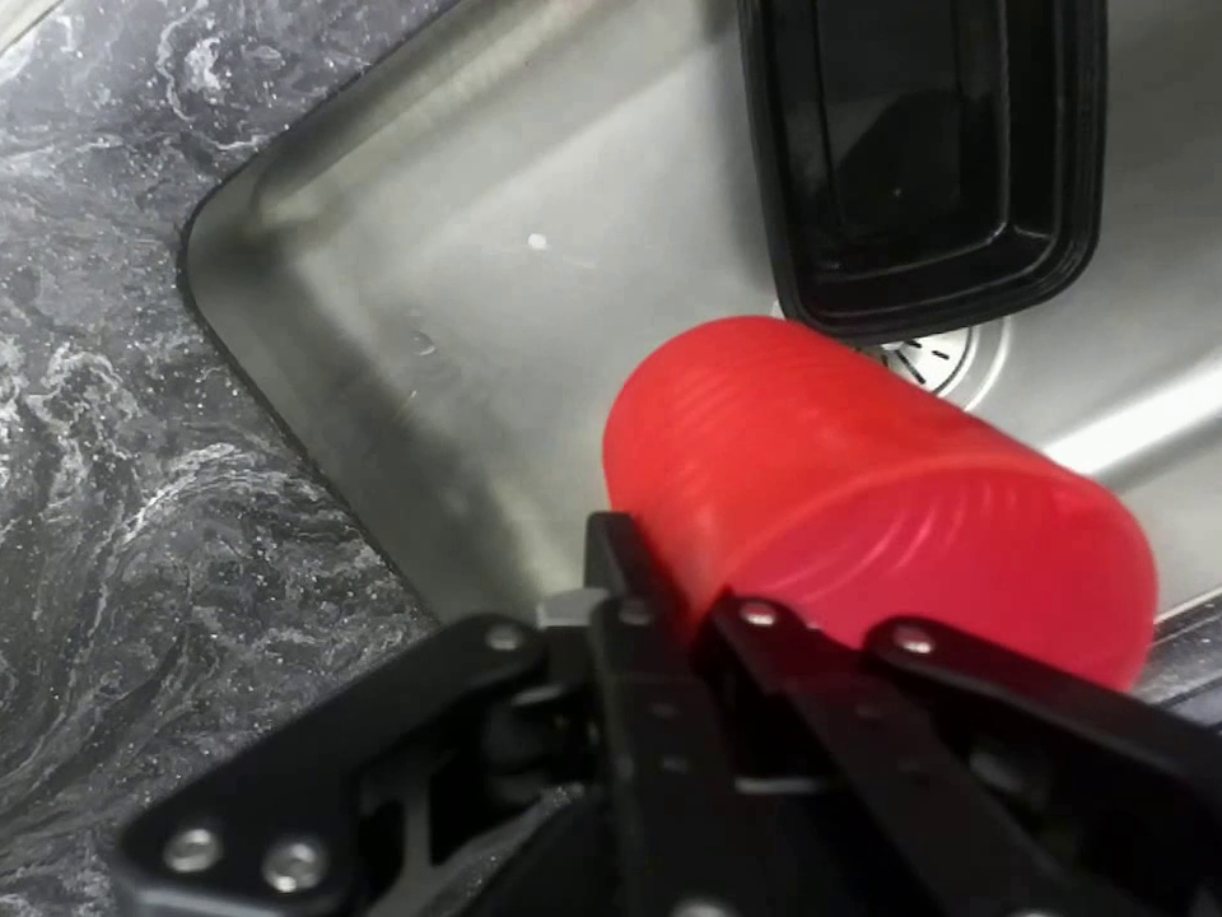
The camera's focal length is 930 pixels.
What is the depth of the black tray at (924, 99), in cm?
44.5
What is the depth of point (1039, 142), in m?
0.472
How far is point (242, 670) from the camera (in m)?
0.483
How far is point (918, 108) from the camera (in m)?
0.483
